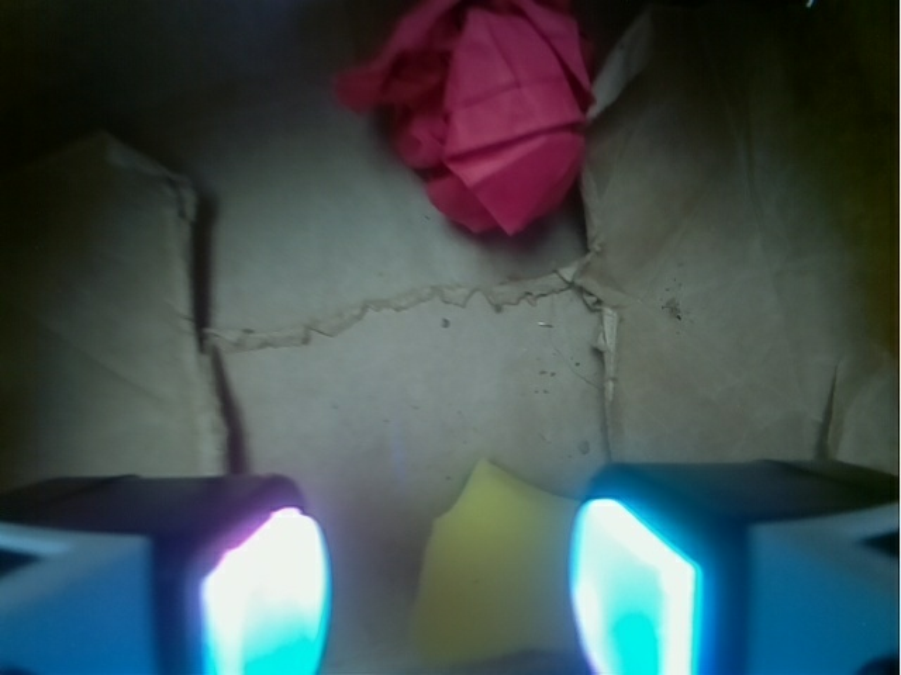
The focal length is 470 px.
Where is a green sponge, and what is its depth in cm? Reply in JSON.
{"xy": [493, 577], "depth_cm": 12.7}
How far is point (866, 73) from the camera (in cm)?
9.5
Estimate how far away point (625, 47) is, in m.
0.097
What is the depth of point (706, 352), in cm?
12.6
